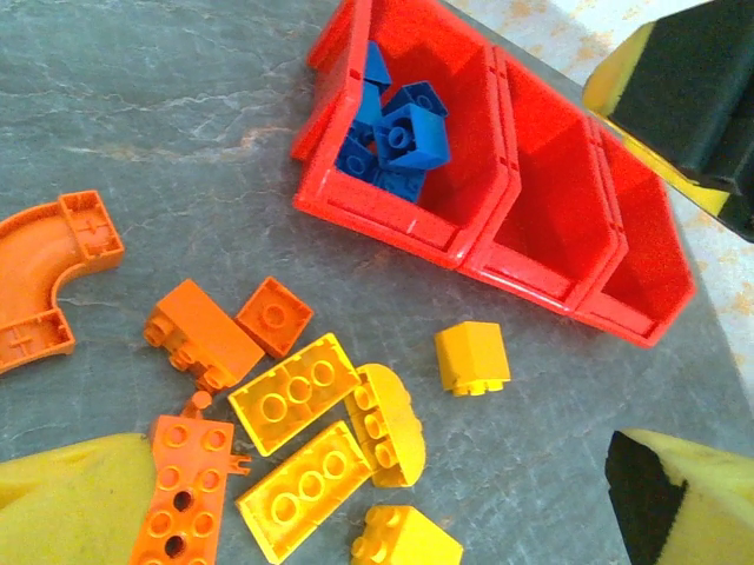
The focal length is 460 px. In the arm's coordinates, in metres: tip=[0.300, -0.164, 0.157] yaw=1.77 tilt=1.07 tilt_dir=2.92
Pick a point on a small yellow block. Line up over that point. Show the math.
Small yellow block: pixel (473, 358)
Spot straight below the gripper: (195, 487)
Error right in the picture ≈ 0.152 m
Error up in the picture ≈ 0.077 m
Picture right, in the arm's axes = (cos(yaw), sin(yaw)) = (cos(1.77), sin(1.77)) = (-0.198, 0.980)
Picture up, in the arm's axes = (-sin(yaw), cos(yaw)) = (-0.980, -0.198)
Move = error right * picture right + error up * picture up = 0.152 * (-0.198, 0.980) + 0.077 * (-0.980, -0.198) = (-0.106, 0.134) m
Target = tip + move = (0.300, -0.164) + (-0.106, 0.134) = (0.194, -0.030) m
Distance to move = sqrt((-0.106)^2 + 0.134^2) = 0.171 m
Already lined up (within 0.02 m)? 0.171 >= 0.02, so no
